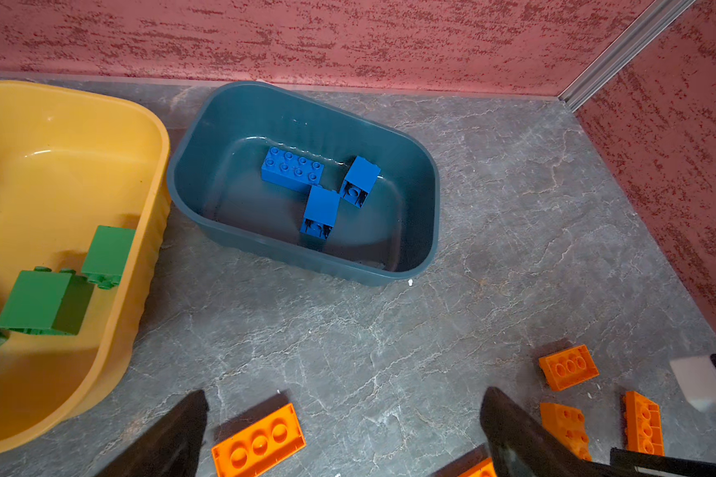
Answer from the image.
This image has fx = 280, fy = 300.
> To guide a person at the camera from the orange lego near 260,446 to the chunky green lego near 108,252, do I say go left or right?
left
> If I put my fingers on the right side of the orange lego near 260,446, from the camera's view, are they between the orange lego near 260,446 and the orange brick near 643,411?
yes
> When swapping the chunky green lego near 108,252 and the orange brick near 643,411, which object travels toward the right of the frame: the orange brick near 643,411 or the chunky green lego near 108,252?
the chunky green lego
